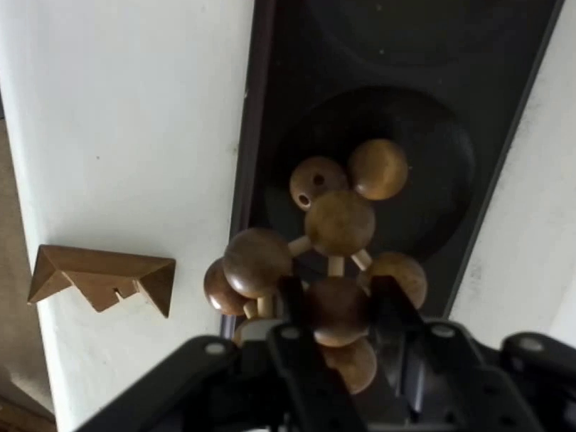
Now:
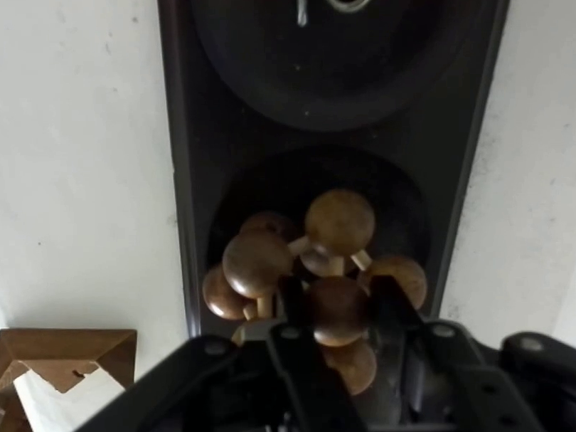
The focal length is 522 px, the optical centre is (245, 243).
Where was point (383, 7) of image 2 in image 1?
out of view
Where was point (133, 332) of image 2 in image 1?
[172, 261]
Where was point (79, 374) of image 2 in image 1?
[118, 294]
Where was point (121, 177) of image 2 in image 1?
[192, 98]
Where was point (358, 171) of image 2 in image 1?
[417, 116]
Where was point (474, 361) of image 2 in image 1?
on the gripper
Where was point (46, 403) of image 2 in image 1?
[69, 329]
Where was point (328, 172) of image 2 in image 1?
[390, 114]
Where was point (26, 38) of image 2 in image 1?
out of view
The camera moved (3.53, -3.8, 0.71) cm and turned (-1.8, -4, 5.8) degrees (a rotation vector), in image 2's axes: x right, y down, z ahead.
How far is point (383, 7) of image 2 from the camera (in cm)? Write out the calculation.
In image 1: out of view, so can't triangulate
Estimated depth ≈ 16.6 cm
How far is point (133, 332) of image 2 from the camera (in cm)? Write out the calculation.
In image 1: (172, 261)
Lens distortion: small
Without the rotation = (172, 261) rotated by (1.8, 4, -5.8) degrees = (210, 250)
Disparity in y = 250 − 332 = -82 px
Pixels from centre = 250 − 243 = 7 px
Depth = (focal length × move down − pixels from centre × move ahead) / disparity = (522 × (-3.8) − 7 × 0.71) / (-82) = (-1983.6 − 4.97) / (-82) = -1988.57 / (-82) = 24.3 cm
